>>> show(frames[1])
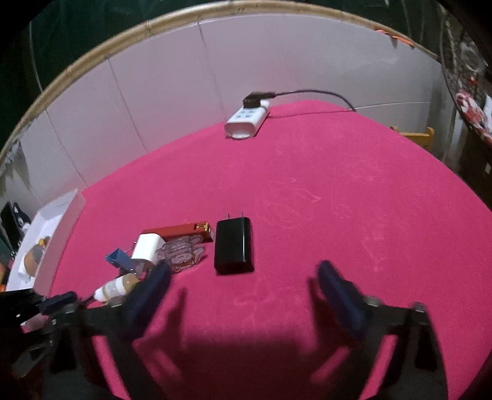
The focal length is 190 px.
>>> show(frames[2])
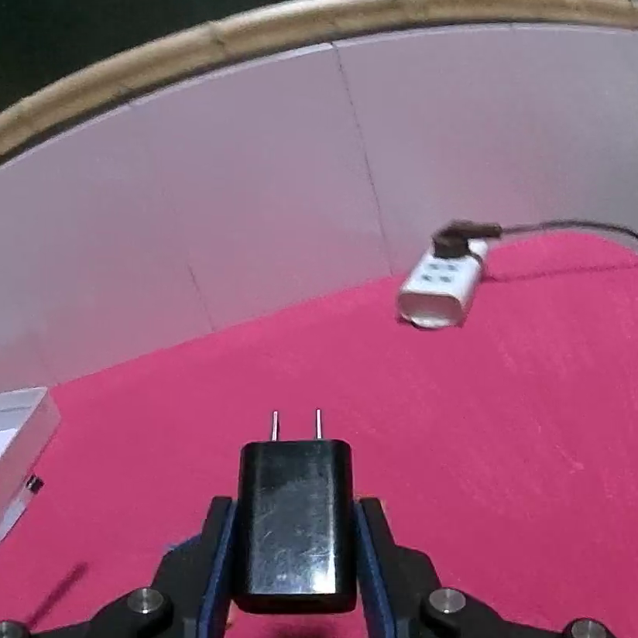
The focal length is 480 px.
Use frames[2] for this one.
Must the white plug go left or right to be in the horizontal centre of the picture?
left
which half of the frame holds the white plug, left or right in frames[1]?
left
